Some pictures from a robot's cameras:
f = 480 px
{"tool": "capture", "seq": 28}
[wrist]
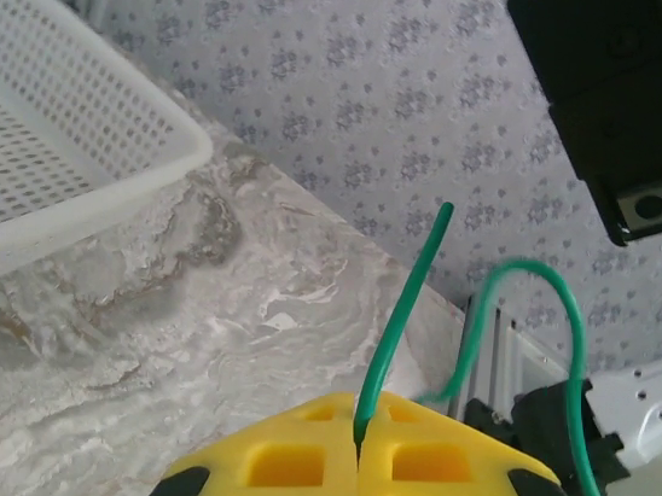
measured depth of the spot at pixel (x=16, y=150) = 16.9 inches
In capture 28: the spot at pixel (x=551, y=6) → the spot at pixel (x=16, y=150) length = 18.6 inches
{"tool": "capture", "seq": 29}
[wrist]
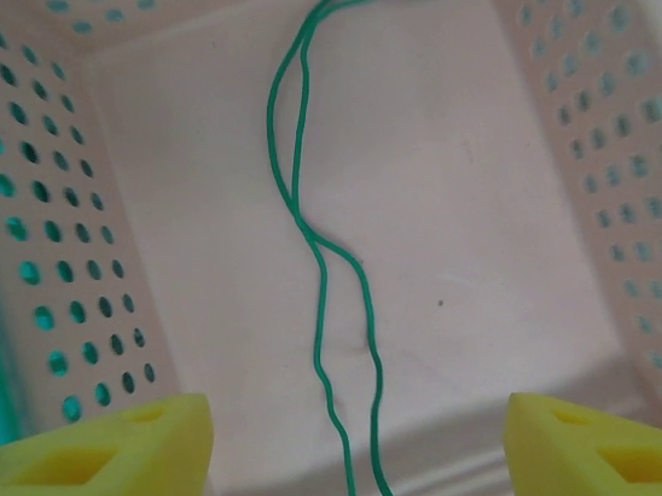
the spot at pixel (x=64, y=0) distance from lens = 7.3 inches
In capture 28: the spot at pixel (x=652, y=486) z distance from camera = 24.0 inches
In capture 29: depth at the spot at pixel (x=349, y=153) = 8.3 inches
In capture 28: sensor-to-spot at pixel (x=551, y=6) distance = 3.5 inches
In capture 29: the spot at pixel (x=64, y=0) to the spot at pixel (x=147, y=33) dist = 1.4 inches
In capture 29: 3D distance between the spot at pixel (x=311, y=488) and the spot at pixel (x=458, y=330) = 3.7 inches
